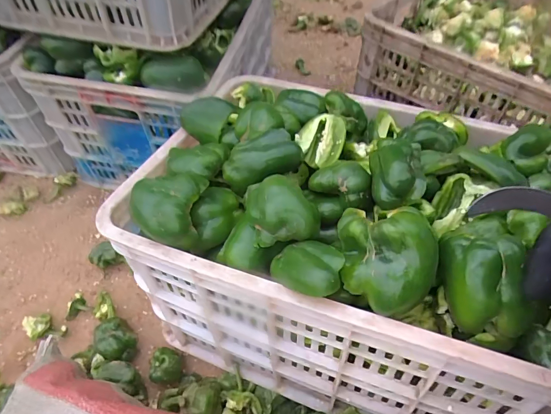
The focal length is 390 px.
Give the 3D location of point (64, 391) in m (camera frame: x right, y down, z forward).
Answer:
(-0.240, 0.210, 0.441)

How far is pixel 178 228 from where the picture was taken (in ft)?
1.26

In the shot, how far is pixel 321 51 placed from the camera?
1216mm

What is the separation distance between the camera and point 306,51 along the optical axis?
1.24m

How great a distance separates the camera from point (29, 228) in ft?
2.66

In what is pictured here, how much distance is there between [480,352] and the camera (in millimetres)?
311

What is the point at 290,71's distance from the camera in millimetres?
1250

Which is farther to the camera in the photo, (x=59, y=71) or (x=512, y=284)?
(x=59, y=71)

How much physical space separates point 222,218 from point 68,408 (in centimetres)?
27.2

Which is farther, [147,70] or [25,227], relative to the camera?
[25,227]

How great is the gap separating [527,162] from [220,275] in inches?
14.92

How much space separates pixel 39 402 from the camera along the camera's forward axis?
17.17 inches

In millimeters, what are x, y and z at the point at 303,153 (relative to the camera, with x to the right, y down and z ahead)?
(33, -63, 460)

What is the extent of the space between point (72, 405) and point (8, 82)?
56.2 centimetres

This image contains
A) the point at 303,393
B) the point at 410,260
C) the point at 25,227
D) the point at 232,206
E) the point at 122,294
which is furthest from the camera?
the point at 25,227

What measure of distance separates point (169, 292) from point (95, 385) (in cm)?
13.8

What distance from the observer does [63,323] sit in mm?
682

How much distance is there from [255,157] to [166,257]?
0.14 meters

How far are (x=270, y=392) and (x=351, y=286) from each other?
1.025 ft

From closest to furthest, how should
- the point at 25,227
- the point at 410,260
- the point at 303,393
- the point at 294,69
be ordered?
the point at 410,260 → the point at 303,393 → the point at 25,227 → the point at 294,69

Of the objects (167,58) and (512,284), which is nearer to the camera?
(512,284)

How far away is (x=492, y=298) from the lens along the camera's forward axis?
32.2 centimetres

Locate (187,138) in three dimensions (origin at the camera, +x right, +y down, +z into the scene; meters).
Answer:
(-0.120, -0.093, 0.529)
